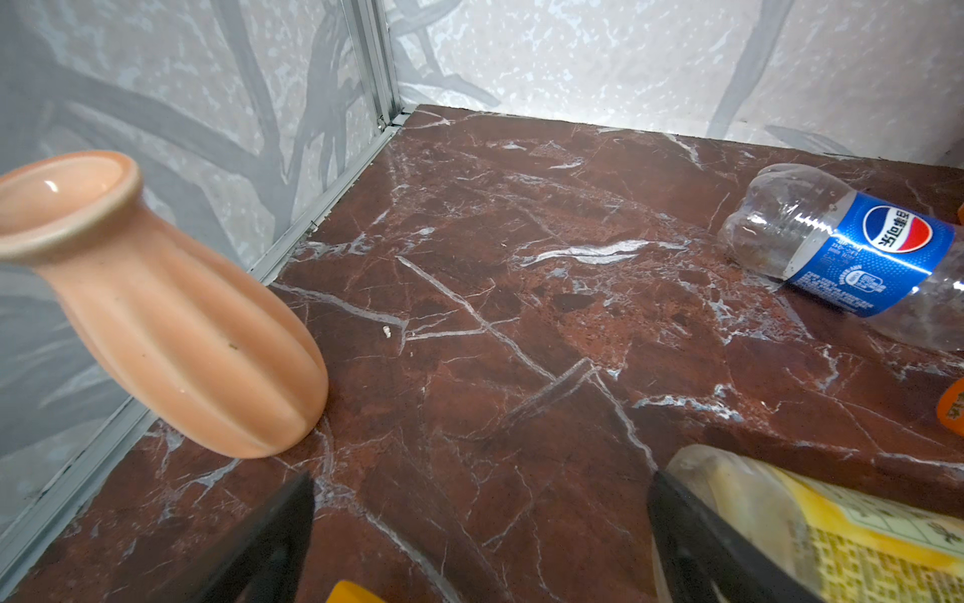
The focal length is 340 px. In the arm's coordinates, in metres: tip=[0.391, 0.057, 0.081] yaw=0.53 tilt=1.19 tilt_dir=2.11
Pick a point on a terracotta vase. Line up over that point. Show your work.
Terracotta vase: pixel (172, 324)
Going straight down, the gripper lands at: (482, 540)
Gap right in the picture ≈ -0.092 m
Gap up in the picture ≈ 0.040 m
Picture right, in the arm's axes = (cos(yaw), sin(yaw)) = (cos(0.53), sin(0.53)) = (0.863, 0.506)
Picture up, in the arm's axes = (-sin(yaw), cos(yaw)) = (-0.506, 0.863)
Move = gap right · picture right + gap up · picture up = -0.092 · (0.863, 0.506) + 0.040 · (-0.506, 0.863) = (-0.100, -0.012) m
Goal = tip + move = (0.391, 0.057) + (-0.100, -0.012) = (0.291, 0.045) m
Distance to move = √((-0.100)² + (-0.012)²) = 0.101 m
Lined up already (within 0.02 m)? 0.101 ≥ 0.02, so no
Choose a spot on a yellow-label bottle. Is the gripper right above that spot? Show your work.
Yellow-label bottle: pixel (835, 533)
Going straight down, the gripper lands at: (482, 540)
Gap right in the picture ≈ 0.099 m
Gap up in the picture ≈ -0.008 m, ignoring height (the point only appears above the landing spot because of the viewpoint)
Picture right, in the arm's axes = (cos(yaw), sin(yaw)) = (cos(0.53), sin(0.53)) = (0.863, 0.506)
Picture up, in the arm's axes = (-sin(yaw), cos(yaw)) = (-0.506, 0.863)
Move = gap right · picture right + gap up · picture up = 0.099 · (0.863, 0.506) + (-0.008) · (-0.506, 0.863) = (0.089, 0.043) m
Goal = tip + move = (0.391, 0.057) + (0.089, 0.043) = (0.480, 0.100) m
Distance to move = √(0.089² + 0.043²) = 0.099 m
Lined up (within 0.02 m)? 0.099 ≥ 0.02, so no
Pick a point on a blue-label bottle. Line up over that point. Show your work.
Blue-label bottle: pixel (856, 251)
Going straight down, the gripper lands at: (482, 540)
Gap right in the picture ≈ 0.210 m
Gap up in the picture ≈ 0.118 m
Picture right, in the arm's axes = (cos(yaw), sin(yaw)) = (cos(0.53), sin(0.53)) = (0.863, 0.506)
Picture up, in the arm's axes = (-sin(yaw), cos(yaw)) = (-0.506, 0.863)
Move = gap right · picture right + gap up · picture up = 0.210 · (0.863, 0.506) + 0.118 · (-0.506, 0.863) = (0.122, 0.208) m
Goal = tip + move = (0.391, 0.057) + (0.122, 0.208) = (0.513, 0.265) m
Distance to move = √(0.122² + 0.208²) = 0.241 m
Lined up already (within 0.02 m)? 0.241 ≥ 0.02, so no
